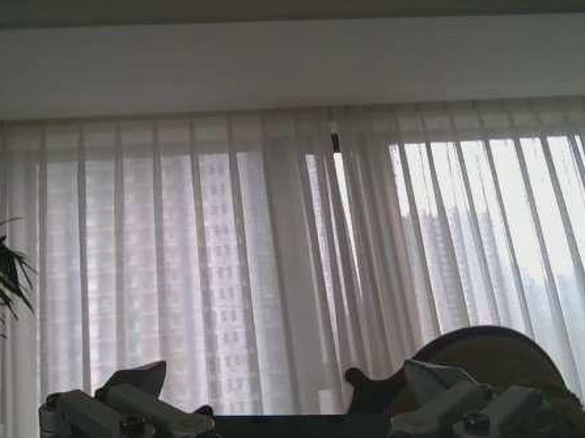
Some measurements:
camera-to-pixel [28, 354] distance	225 cm
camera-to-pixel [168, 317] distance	238 cm
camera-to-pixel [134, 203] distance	252 cm
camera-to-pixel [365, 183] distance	278 cm
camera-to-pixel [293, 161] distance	273 cm
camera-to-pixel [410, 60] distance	235 cm
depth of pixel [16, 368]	222 cm
